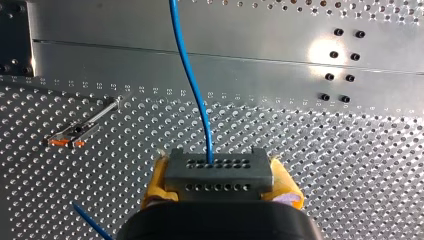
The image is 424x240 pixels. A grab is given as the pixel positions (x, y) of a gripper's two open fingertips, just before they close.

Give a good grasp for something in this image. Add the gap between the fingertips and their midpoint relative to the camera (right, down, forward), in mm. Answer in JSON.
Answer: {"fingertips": [[75, 119], [77, 147]], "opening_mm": 32, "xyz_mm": [-144, 6, 318]}

